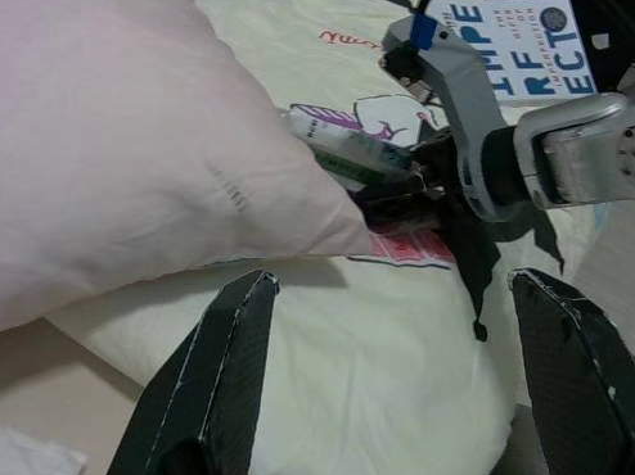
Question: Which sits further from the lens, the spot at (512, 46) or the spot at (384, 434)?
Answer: the spot at (512, 46)

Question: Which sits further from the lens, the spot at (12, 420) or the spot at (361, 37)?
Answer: the spot at (361, 37)

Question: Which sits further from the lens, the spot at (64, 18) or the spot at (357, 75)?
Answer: the spot at (357, 75)

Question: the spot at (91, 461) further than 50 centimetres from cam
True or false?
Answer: false

